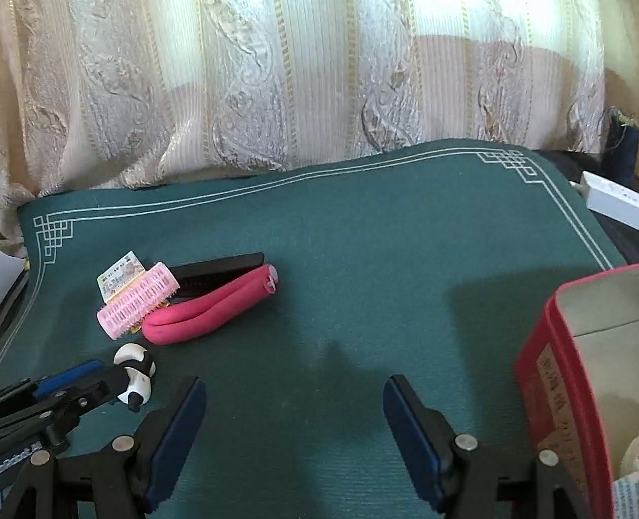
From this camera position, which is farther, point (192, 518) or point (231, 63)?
point (231, 63)

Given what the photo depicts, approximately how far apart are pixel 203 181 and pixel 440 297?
35.2 cm

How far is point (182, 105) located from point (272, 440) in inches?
14.58

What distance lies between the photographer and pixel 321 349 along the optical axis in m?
0.193

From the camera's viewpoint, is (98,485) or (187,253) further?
(187,253)

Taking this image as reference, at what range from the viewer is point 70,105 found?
0.264 meters

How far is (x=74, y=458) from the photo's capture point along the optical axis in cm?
5.3

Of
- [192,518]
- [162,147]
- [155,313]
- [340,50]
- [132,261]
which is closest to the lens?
[192,518]

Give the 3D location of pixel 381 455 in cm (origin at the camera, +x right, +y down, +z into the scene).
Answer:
(3.4, 9.9, 13.4)

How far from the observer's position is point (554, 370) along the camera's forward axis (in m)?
0.106

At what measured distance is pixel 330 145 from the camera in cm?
37.1

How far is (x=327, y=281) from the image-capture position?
23.7 centimetres

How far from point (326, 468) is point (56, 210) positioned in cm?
50.9

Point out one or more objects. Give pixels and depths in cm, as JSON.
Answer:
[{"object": "red box wall", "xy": [554, 374], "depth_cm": 10.6}]

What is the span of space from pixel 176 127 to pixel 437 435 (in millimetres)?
410

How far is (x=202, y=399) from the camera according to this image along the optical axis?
0.100 m

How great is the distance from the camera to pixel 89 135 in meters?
0.278

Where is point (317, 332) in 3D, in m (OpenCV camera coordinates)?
(-0.001, 0.049, 0.203)
